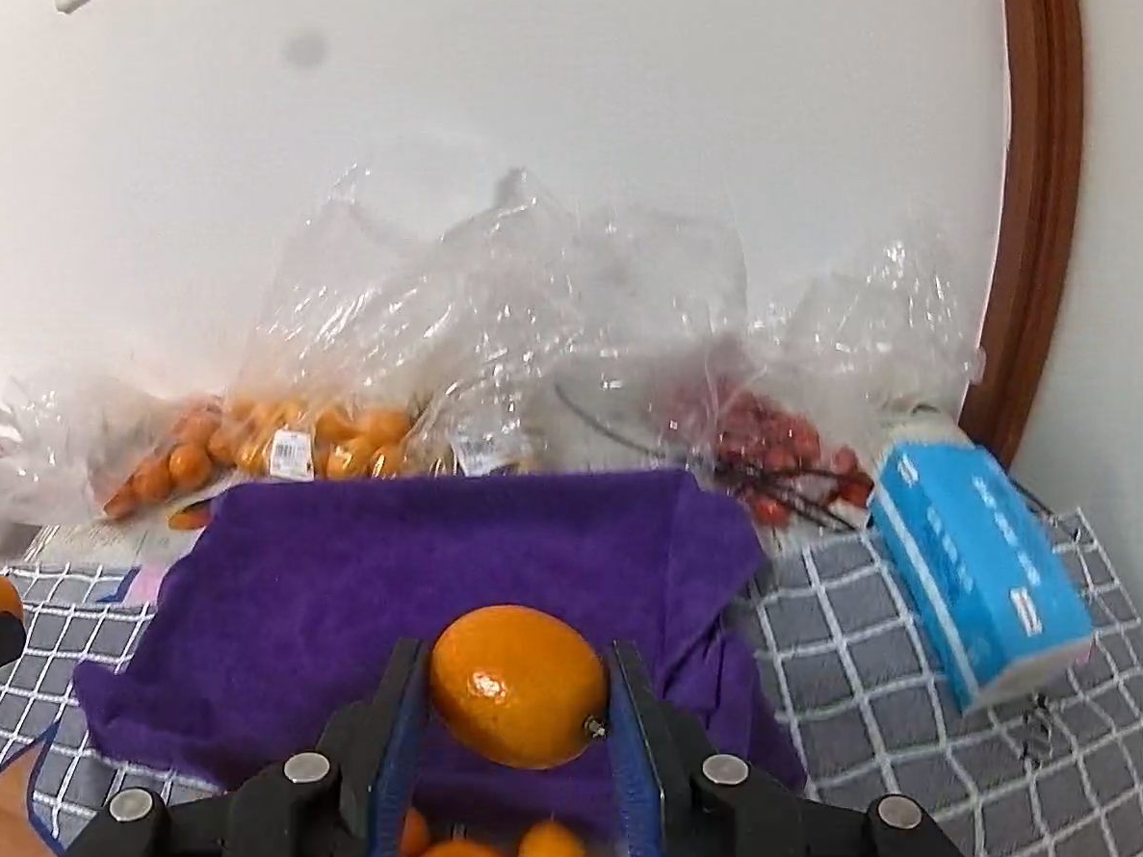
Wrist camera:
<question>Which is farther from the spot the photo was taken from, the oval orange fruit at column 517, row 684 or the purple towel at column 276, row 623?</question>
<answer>the purple towel</answer>
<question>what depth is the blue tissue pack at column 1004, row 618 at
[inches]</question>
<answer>8.4 in</answer>
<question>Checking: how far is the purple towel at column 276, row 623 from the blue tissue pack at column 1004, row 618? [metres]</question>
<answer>0.411 m</answer>
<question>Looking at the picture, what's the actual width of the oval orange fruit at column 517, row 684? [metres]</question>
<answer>0.033 m</answer>
